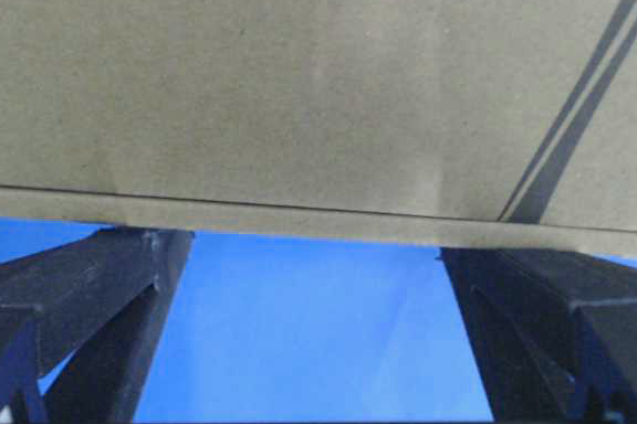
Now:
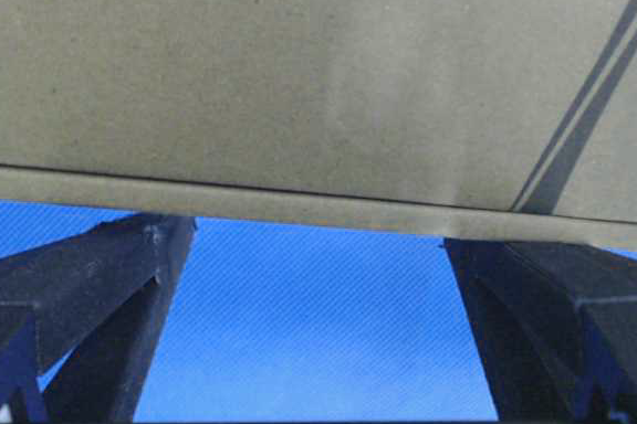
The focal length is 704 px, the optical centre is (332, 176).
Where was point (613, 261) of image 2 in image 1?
on the gripper
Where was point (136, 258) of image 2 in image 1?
on the gripper
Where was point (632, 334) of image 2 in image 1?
on the gripper
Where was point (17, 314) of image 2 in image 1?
on the gripper
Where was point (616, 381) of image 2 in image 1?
on the gripper
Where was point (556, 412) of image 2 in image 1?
on the gripper
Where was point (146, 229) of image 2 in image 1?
on the gripper
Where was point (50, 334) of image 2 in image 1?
on the gripper
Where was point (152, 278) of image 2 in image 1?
on the gripper
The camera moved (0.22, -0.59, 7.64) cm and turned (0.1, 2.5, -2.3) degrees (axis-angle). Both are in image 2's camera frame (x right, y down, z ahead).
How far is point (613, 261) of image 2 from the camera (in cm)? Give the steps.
Same point in image 1: it moves with the camera, so can't triangulate
Estimated depth ≈ 11.3 cm
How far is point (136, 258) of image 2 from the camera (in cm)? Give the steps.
Same point in image 1: it moves with the camera, so can't triangulate
Estimated depth ≈ 13.1 cm
